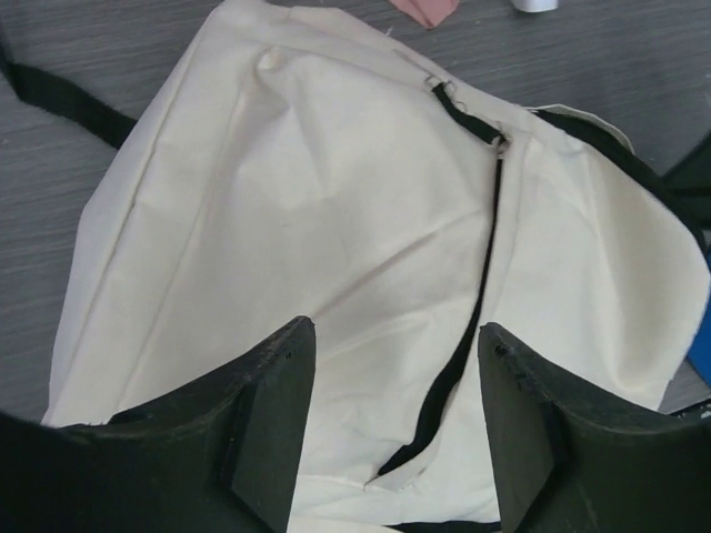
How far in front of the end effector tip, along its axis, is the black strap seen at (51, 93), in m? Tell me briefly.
The axial distance from the jaws to the black strap seen at (51, 93) is 0.224 meters.
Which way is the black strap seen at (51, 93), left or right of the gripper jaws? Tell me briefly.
Relative to the gripper, the black strap seen at (51, 93) is on the left.
